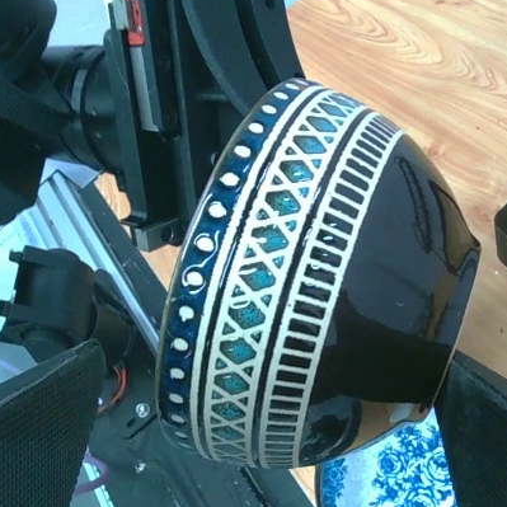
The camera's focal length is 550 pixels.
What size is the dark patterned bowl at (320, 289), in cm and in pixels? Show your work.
Actual size ≈ 8.5 cm
Opposite edges: (262, 465), (379, 115)
Apparent size = sqrt((379 - 262)^2 + (465 - 115)^2) = 369 px
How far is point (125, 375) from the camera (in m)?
0.541
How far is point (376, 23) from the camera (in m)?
0.632
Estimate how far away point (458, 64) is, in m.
0.560
